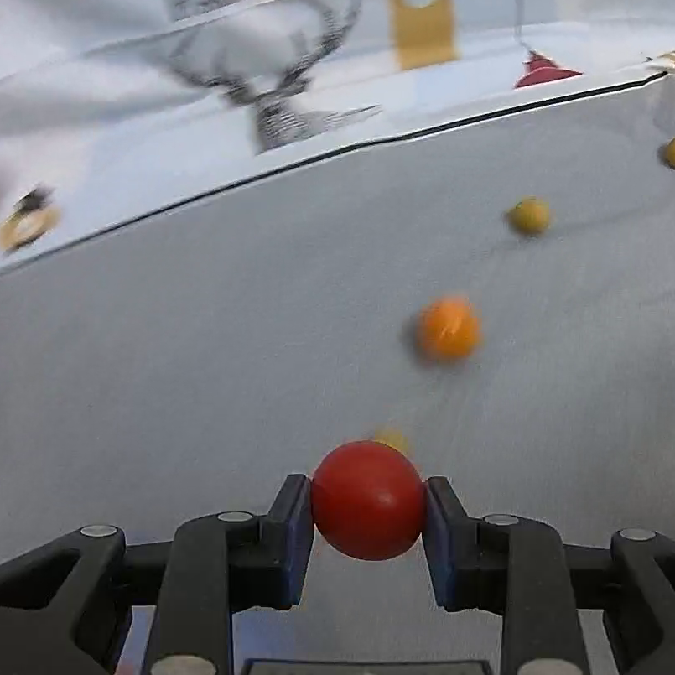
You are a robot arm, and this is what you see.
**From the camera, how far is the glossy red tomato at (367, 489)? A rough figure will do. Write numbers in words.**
Five inches.

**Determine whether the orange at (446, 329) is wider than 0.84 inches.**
Yes.

